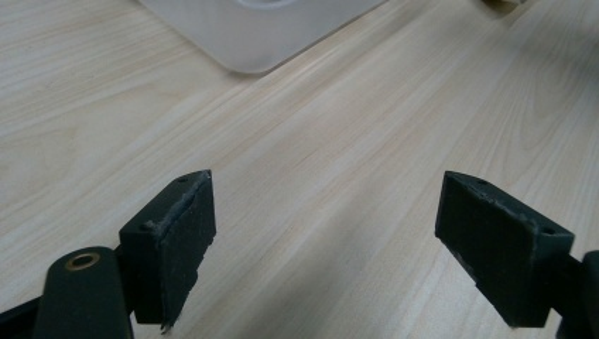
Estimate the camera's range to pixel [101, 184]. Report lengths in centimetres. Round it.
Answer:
14
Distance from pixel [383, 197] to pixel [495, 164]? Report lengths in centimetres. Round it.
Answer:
8
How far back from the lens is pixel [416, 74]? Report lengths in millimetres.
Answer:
221
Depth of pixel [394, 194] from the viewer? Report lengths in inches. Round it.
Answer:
6
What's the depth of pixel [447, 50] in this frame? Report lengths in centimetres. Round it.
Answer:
25
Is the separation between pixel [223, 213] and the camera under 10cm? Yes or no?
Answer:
no
